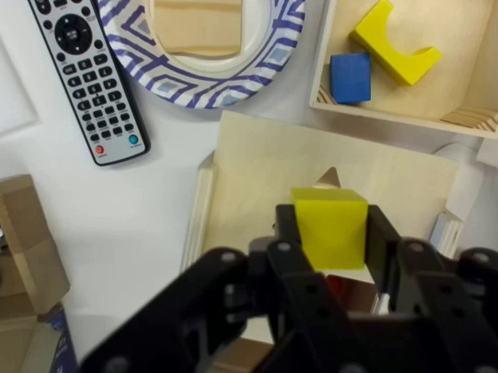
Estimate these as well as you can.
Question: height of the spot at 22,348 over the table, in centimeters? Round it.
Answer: 6 centimeters

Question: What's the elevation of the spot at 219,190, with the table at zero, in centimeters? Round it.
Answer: 13 centimeters

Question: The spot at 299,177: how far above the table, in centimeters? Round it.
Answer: 13 centimeters

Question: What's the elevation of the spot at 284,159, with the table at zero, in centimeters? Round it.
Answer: 13 centimeters

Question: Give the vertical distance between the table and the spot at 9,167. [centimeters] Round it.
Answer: 0 centimeters

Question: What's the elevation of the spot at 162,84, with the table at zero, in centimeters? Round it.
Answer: 3 centimeters

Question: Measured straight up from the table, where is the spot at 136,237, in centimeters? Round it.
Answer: 0 centimeters

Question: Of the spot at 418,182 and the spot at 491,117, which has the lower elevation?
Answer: The spot at 491,117

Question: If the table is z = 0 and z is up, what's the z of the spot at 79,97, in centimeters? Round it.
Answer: 2 centimeters

